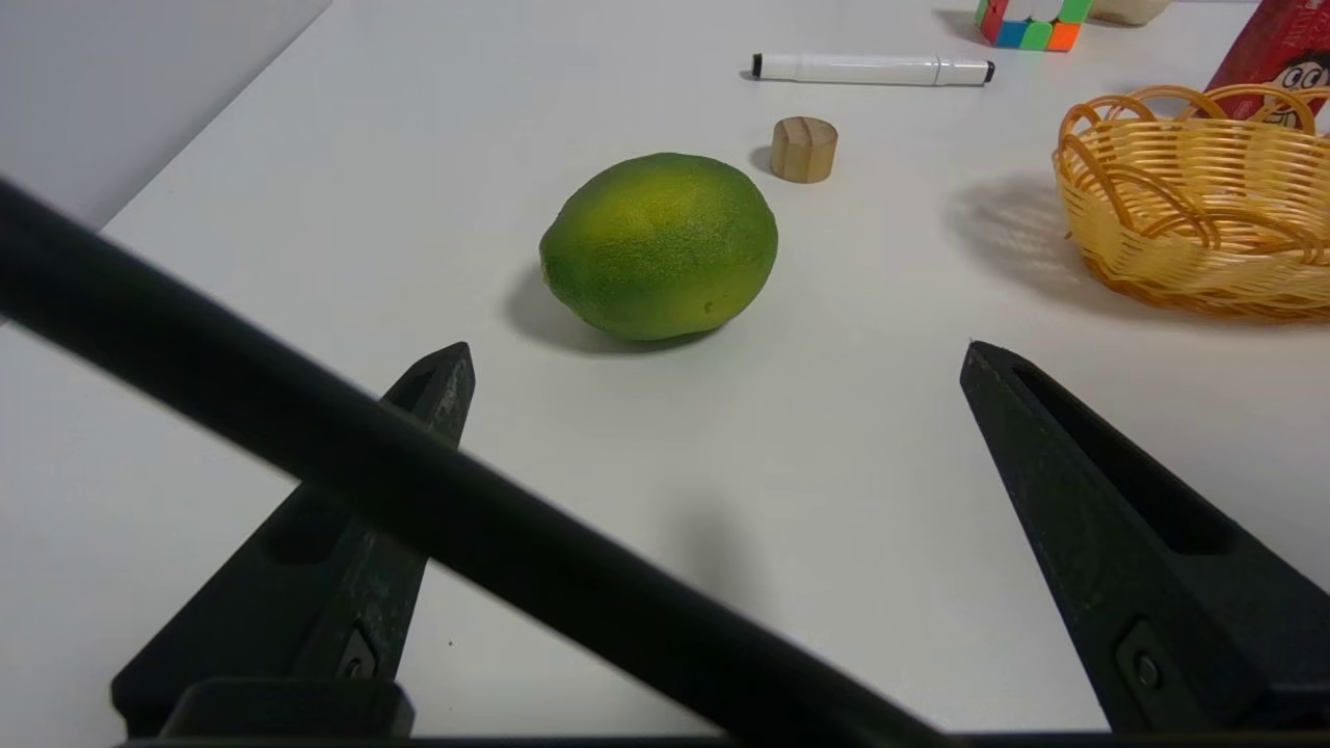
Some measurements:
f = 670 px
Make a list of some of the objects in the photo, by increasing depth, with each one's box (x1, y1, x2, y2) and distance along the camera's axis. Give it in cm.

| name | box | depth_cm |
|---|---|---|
| green lime | [539, 153, 777, 340] | 21.3 |
| yellow wicker basket | [1054, 85, 1330, 320] | 29.5 |
| beige round object | [770, 116, 839, 183] | 32.3 |
| white marker pen | [751, 53, 995, 86] | 41.3 |

